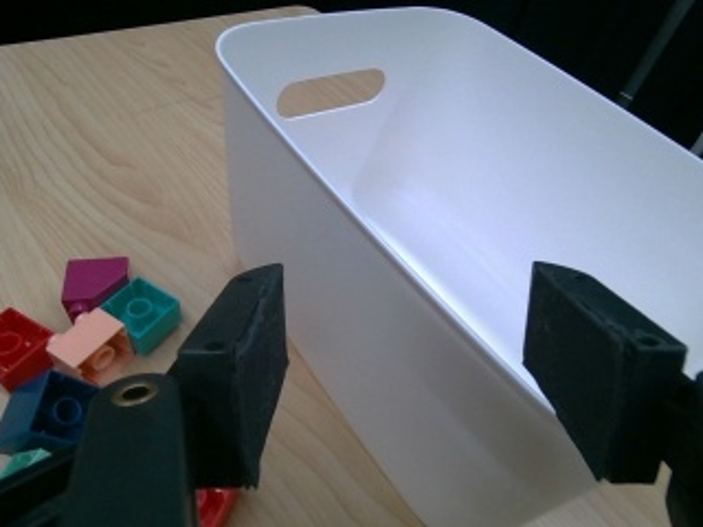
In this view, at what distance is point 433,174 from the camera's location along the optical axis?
1.082ft

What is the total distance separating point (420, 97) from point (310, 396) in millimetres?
202

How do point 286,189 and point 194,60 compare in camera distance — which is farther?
point 194,60

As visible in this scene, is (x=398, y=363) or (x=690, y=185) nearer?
(x=398, y=363)

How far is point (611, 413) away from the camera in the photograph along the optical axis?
0.068m

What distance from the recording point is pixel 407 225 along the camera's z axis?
0.351m

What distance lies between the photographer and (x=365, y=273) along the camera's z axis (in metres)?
0.173

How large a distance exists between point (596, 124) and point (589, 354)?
20.9 centimetres

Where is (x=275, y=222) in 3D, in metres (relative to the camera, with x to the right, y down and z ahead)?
(-0.036, -0.019, 0.228)

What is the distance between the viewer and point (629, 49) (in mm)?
1903

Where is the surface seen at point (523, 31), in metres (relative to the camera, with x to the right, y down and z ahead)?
(0.540, -0.725, 1.471)

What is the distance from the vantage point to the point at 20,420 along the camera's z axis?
0.718 feet

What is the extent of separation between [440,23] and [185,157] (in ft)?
0.737

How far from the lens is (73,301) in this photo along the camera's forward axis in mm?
259

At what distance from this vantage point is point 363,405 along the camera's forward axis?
0.745ft

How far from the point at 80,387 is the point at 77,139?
0.236m

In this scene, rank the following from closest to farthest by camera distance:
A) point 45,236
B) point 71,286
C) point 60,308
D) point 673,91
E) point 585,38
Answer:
point 71,286 → point 60,308 → point 45,236 → point 673,91 → point 585,38
